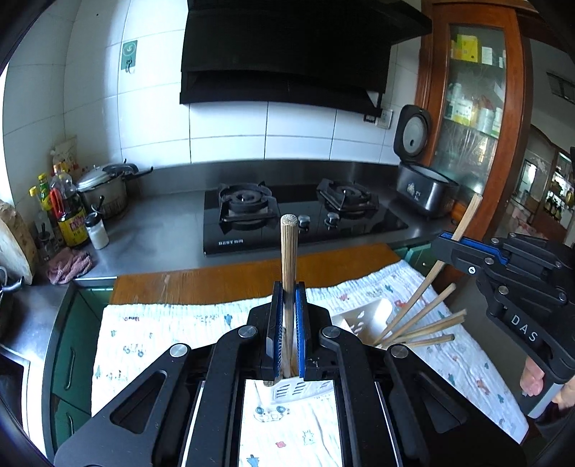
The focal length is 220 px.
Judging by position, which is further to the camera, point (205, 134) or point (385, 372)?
point (205, 134)

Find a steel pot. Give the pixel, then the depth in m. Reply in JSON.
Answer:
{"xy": [104, 186], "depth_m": 0.574}

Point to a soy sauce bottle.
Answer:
(71, 218)

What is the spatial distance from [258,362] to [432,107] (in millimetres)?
1377

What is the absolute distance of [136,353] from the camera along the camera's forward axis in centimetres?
28.6

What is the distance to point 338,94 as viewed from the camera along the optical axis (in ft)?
2.688

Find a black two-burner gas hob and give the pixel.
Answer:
(301, 214)

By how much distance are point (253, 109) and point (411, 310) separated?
2.951 feet

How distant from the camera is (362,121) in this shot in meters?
0.983

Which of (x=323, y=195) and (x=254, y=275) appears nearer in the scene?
(x=254, y=275)

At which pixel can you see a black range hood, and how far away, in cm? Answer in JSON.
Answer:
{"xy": [288, 54], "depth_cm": 63.6}

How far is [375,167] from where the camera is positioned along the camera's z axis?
3.728 feet

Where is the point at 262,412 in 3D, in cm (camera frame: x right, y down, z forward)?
(-4.2, 26.9, 24.7)

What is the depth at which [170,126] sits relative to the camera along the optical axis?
0.737 m

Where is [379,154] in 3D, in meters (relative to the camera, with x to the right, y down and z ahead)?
(0.503, -0.439, 1.124)

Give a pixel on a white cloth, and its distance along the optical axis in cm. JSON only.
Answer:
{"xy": [161, 334], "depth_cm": 33.5}

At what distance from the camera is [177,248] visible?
573 millimetres

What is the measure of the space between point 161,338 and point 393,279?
1.797ft

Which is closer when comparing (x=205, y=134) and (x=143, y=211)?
(x=143, y=211)

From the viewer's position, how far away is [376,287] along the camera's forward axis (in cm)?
49.5

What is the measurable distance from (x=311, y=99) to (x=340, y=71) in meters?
0.182

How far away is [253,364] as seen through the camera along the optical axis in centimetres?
6.8

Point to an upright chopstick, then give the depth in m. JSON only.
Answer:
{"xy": [289, 258], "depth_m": 0.103}
